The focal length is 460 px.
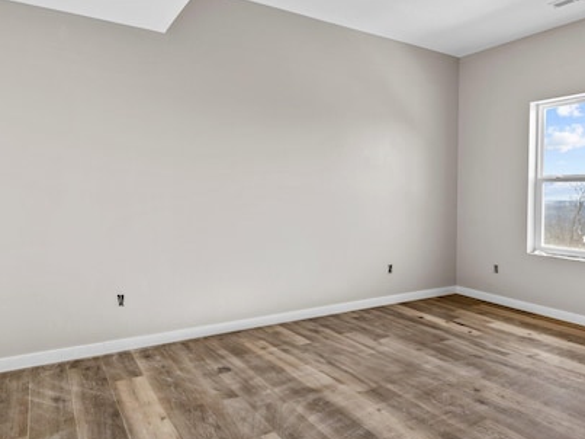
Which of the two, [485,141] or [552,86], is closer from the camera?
[552,86]

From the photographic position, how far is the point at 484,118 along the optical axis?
196 inches

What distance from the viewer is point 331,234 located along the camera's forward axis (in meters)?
4.60

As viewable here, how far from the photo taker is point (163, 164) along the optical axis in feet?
12.5

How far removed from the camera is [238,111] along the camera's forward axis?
4060 mm

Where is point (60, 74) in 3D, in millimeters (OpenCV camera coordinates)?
(-1625, -1032, 3439)

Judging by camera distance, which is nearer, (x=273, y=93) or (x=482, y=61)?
(x=273, y=93)

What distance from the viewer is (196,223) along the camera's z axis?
395 cm

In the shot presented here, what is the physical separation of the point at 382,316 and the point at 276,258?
1.21m

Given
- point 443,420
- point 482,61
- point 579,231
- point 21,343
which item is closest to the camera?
point 443,420

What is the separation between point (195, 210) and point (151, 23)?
4.81ft

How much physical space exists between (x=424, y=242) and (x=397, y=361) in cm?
215

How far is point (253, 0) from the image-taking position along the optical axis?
3.98m

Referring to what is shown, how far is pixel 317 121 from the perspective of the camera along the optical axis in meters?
4.44

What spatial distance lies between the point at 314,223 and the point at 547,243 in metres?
2.40

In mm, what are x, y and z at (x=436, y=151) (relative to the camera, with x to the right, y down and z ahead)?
(1691, -792, 5231)

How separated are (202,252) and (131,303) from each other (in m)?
0.64

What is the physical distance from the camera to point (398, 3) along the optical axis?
12.6ft

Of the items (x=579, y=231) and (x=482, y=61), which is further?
(x=482, y=61)

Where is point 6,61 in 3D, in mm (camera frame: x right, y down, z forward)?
(-1898, -1067, 3296)

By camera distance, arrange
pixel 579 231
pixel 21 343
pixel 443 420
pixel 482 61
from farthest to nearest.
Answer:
pixel 482 61 > pixel 579 231 > pixel 21 343 > pixel 443 420

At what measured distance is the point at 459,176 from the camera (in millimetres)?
5364

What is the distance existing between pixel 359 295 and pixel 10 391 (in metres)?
2.95
